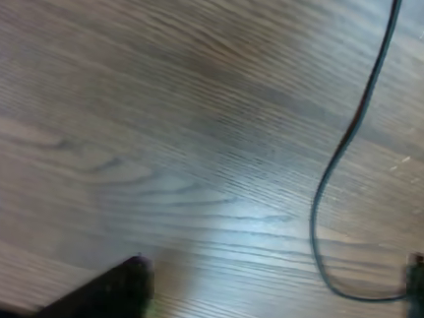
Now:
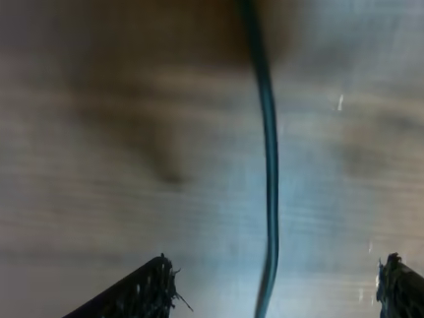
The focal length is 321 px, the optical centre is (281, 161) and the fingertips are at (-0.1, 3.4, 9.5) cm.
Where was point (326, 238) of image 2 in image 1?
[390, 118]
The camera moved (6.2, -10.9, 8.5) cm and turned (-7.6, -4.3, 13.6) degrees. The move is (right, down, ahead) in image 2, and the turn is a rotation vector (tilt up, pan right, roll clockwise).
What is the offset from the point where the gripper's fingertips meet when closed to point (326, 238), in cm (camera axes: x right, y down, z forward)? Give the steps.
Same point in image 1: (390, 118)
Lens distortion: small
With the camera's turn undone = (390, 118) rotated by (7.6, 4.3, -13.6) degrees = (402, 43)
Disparity in y = 43 − 238 = -195 px
Pixels from centre = 43 − 161 = -118 px
Depth = (focal length × move down − pixels from centre × move ahead) ÷ disparity = (321 × (-10.9) − (-118) × 8.5) ÷ (-195) = (-3498.9 − (-1003)) ÷ (-195) = -2495.9 ÷ (-195) = 12.8 cm
Right of the camera = (x − centre x) × depth ÷ focal length = (326 − 281) × 12.8 ÷ 321 = 1.8 cm
Down from the camera = (y − centre y) × depth ÷ focal length = (238 − 161) × 12.8 ÷ 321 = 3.1 cm
From the fingertips = (right, down, depth) − fingertips = (1.8, 3.1, 12.8) − (-0.1, 3.4, 9.5) = (1.9, -0.3, 3.3) cm
Between the fingers? no
